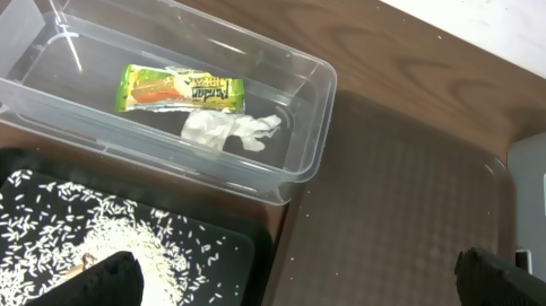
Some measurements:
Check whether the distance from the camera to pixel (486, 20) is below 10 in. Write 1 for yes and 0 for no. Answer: 0
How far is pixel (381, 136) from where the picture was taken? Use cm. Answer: 47.8 cm.
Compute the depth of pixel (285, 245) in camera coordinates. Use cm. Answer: 40.0 cm.
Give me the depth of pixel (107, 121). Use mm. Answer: 315 mm.
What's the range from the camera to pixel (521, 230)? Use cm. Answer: 45.7 cm.
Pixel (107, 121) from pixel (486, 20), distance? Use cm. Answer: 54.7 cm.
